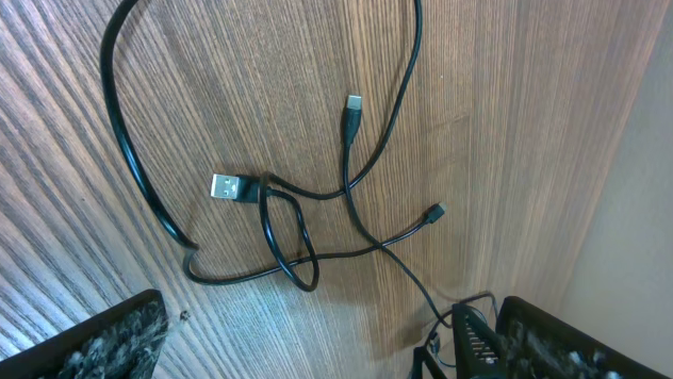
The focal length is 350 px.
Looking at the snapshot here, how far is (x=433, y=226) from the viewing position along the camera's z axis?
30.5cm

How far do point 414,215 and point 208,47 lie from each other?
19.8 centimetres

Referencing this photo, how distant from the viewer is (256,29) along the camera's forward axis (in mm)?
161

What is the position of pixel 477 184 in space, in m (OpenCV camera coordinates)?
(0.128, -0.004, 0.312)

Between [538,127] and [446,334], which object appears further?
[446,334]

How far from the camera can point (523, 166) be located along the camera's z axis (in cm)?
34.0

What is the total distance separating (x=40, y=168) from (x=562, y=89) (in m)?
0.385

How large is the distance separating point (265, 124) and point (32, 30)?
3.80 inches

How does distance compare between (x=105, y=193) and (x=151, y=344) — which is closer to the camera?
(x=151, y=344)

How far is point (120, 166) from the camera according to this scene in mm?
157

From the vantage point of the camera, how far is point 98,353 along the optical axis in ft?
0.225

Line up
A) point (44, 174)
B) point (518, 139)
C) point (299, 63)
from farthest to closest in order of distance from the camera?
point (518, 139), point (299, 63), point (44, 174)

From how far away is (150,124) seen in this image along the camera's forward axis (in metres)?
0.155

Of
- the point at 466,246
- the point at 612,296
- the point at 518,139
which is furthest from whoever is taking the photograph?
the point at 612,296

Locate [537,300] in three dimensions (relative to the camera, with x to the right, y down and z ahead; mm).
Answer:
(318, 176, 543)

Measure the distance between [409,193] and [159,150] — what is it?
178mm

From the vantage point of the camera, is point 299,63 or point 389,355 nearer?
point 299,63

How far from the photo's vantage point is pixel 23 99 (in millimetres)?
130

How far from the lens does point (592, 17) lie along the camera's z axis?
0.958ft

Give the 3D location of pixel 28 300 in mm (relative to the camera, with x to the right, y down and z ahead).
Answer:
(-145, 53, 161)

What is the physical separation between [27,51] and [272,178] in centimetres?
11.5

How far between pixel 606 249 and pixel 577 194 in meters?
0.159

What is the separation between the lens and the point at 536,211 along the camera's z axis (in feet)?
1.309
